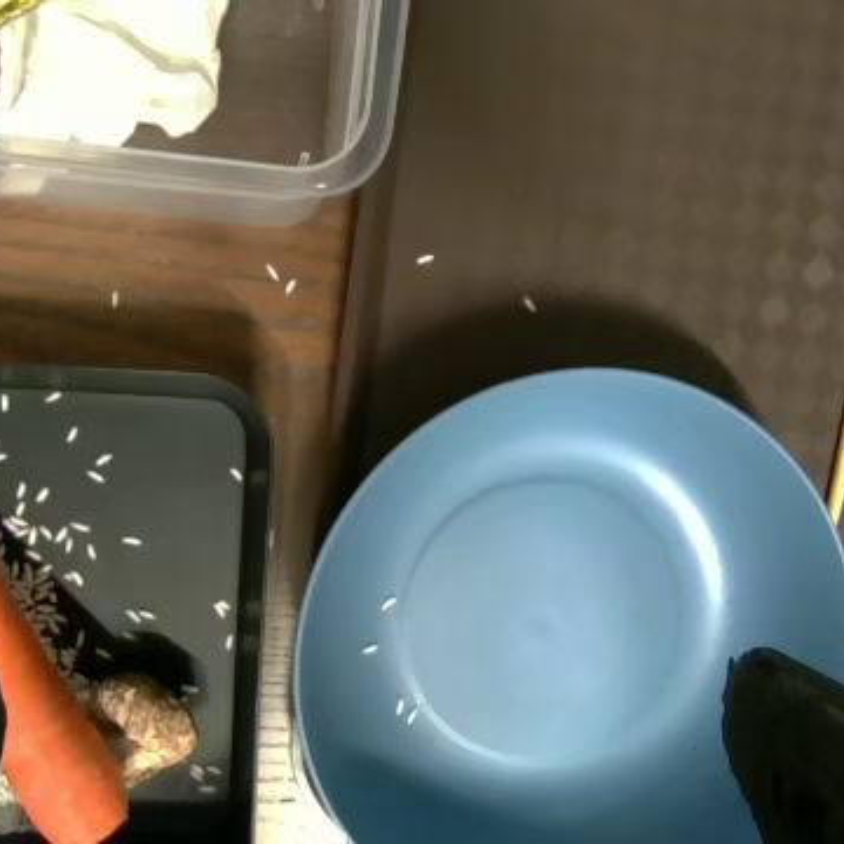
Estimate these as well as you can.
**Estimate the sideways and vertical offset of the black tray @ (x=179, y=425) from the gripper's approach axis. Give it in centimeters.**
6.9 cm left, then 5.4 cm down

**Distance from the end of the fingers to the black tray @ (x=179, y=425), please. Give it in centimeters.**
20.5 cm

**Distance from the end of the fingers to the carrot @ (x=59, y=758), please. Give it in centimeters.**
19.1 cm

